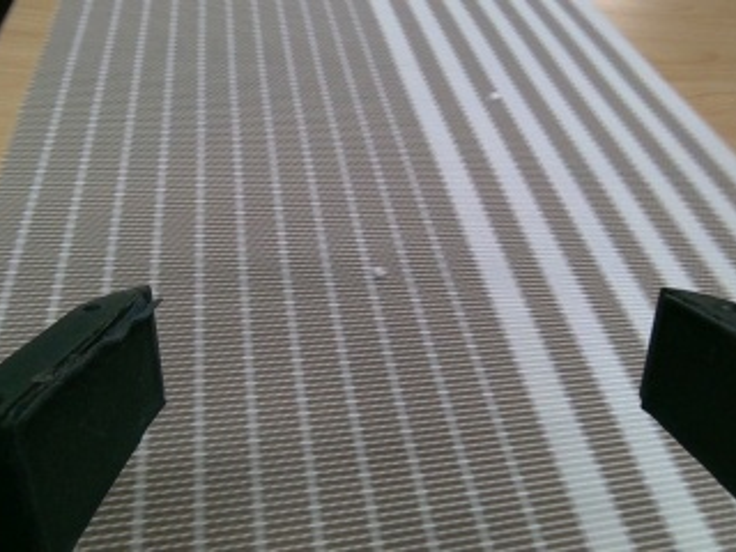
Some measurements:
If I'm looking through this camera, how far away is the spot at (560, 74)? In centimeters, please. 25.5
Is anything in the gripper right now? No, nothing between the fingers
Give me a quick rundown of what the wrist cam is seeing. A grey-brown woven mat with pale lengthwise stripes, thin on the left and wide on the right, fills most of the view. It lies on a wood-look surface that shows at the top corners, and a couple of tiny white specks sit on it. Two dark gripper fingers come in from the left and right edges.
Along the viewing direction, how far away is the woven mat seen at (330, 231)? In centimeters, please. 16.5
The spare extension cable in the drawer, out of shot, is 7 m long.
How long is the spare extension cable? 7 m
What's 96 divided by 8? 12
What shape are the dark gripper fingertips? Blocky, with flat faces
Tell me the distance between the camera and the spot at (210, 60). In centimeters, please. 21.3
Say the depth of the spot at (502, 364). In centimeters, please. 14.5
